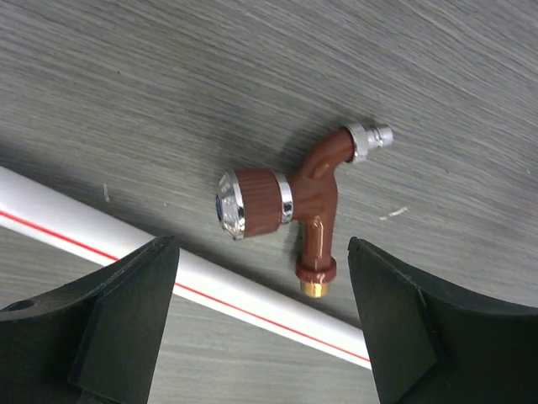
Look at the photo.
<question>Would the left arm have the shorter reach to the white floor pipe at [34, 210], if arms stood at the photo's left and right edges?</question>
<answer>Yes.</answer>
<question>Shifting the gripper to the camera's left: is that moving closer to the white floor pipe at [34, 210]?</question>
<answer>Yes.</answer>
